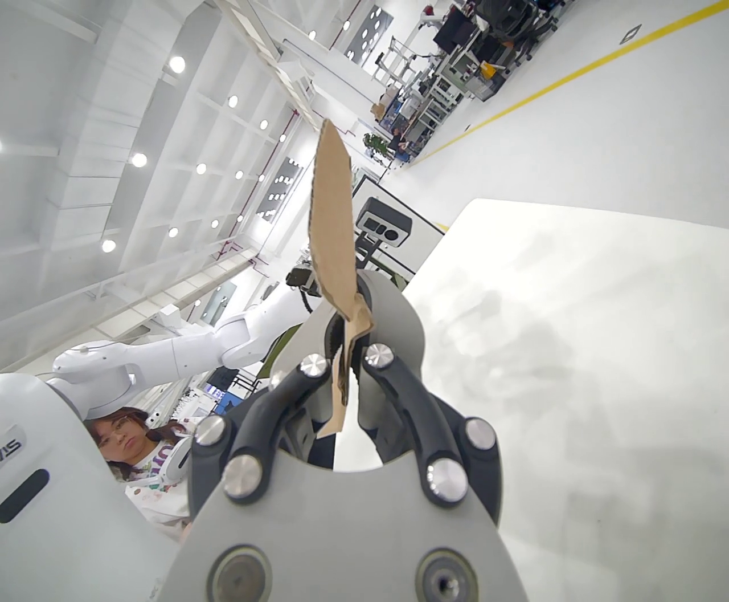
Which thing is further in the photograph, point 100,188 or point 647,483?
point 100,188

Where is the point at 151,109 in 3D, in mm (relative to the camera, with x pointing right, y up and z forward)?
(-3270, 2638, 3925)

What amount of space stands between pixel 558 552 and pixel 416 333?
21.5 cm

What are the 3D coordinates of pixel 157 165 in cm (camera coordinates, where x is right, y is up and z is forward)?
(-336.0, 188.1, 422.8)

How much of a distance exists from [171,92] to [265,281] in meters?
3.643

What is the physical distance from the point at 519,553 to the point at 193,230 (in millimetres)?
6748

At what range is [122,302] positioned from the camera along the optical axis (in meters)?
4.688

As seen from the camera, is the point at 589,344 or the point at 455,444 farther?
the point at 589,344

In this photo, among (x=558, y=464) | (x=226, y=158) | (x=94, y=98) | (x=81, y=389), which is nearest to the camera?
(x=558, y=464)

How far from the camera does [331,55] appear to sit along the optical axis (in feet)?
13.807

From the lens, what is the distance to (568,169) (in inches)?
51.73

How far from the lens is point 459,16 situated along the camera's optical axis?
225.9 cm

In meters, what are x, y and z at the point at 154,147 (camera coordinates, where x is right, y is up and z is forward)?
(-3.359, 2.137, 4.132)

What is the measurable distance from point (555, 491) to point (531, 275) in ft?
0.784

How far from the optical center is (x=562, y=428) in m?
0.216

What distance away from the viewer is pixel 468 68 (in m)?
2.470

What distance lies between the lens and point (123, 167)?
3.941 m

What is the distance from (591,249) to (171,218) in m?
6.154

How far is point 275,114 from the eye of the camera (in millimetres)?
5818

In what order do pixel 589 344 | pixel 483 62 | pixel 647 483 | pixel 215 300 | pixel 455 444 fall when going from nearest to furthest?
1. pixel 455 444
2. pixel 647 483
3. pixel 589 344
4. pixel 483 62
5. pixel 215 300

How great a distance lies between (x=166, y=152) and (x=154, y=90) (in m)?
0.877

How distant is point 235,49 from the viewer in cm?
424.8

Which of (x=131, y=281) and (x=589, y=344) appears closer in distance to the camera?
(x=589, y=344)
